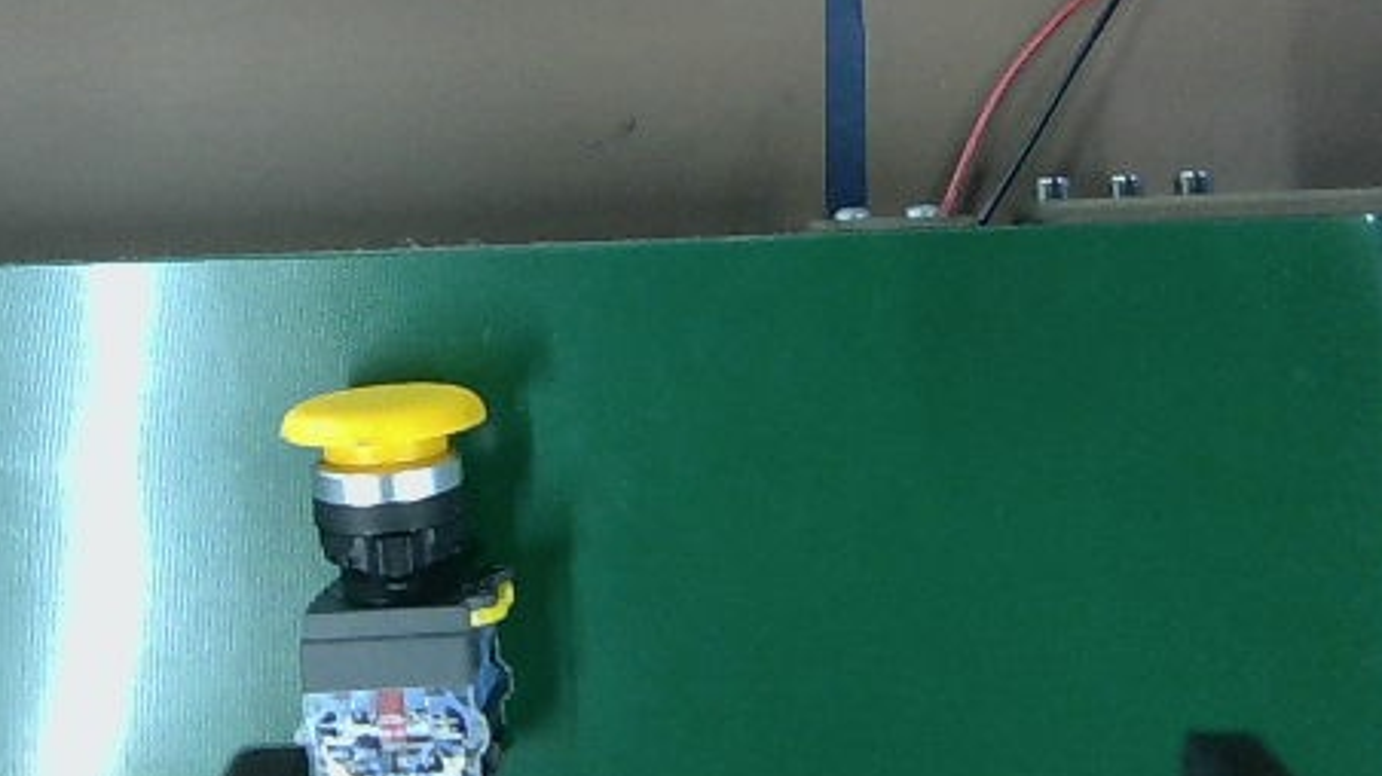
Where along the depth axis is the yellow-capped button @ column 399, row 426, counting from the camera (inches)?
In camera coordinates, the yellow-capped button @ column 399, row 426 has a depth of 11 inches.

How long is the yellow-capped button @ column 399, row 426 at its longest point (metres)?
The estimate for the length of the yellow-capped button @ column 399, row 426 is 0.04 metres.

